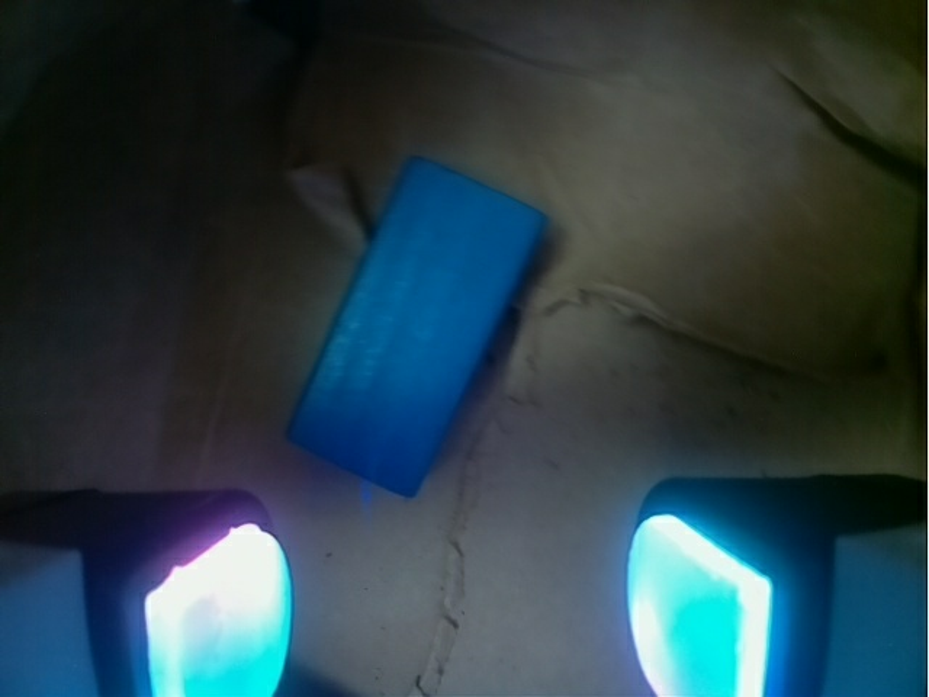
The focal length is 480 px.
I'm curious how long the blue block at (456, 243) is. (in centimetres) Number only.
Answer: 6.4
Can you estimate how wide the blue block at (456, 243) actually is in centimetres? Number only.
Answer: 3.0
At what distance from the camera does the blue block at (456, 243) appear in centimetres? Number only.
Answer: 9.7
